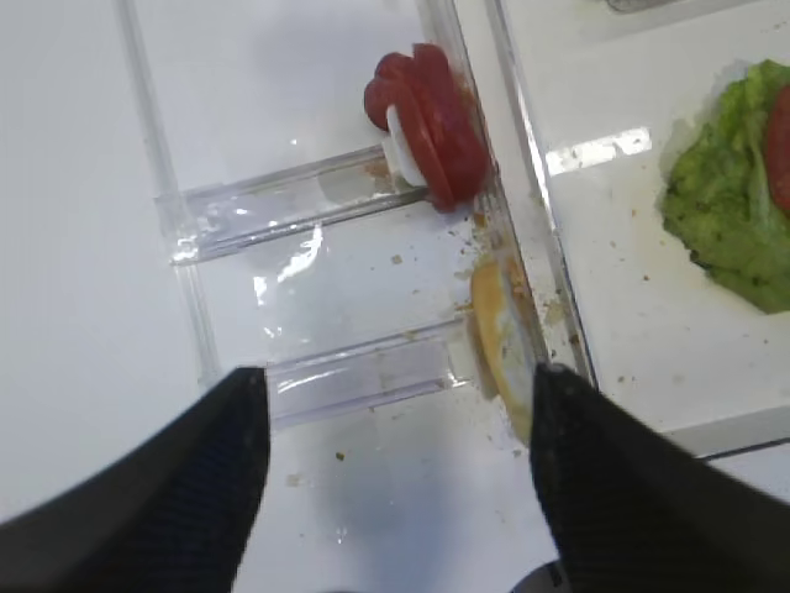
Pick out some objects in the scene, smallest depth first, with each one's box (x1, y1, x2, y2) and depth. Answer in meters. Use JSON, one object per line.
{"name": "yellow bread slice", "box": [472, 262, 534, 445], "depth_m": 0.235}
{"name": "green lettuce leaf", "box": [662, 61, 790, 313], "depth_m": 0.290}
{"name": "white tray", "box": [490, 0, 790, 453], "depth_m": 0.322}

